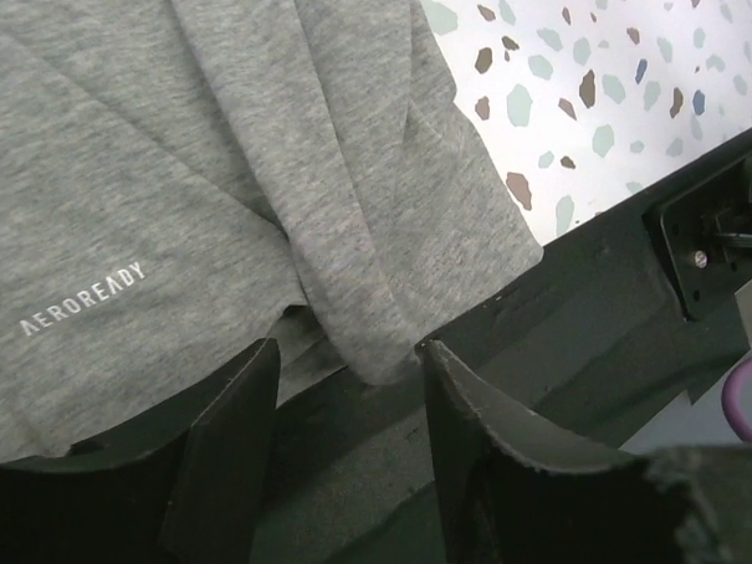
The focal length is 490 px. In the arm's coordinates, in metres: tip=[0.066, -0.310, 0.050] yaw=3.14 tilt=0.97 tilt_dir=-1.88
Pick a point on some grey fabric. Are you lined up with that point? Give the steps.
Grey fabric: at (209, 153)
Going straight down, the gripper lands at: (334, 351)
Gap right in the image ≈ -0.039 m
Gap up in the image ≈ 0.066 m
Image right, in the arm's axes = (cos(yaw), sin(yaw)) = (cos(3.14), sin(3.14)) = (-1.000, 0.002)
Image up, in the arm's axes = (-sin(yaw), cos(yaw)) = (-0.002, -1.000)
Move = gap right * image right + gap up * image up = -0.039 * (-1.000, 0.002) + 0.066 * (-0.002, -1.000) = (0.039, -0.066) m
Target = tip + move = (0.066, -0.310) + (0.039, -0.066) = (0.105, -0.376) m
Distance to move = sqrt(0.039^2 + (-0.066)^2) = 0.077 m
Lined up (within 0.02 m)? 0.077 >= 0.02, so no
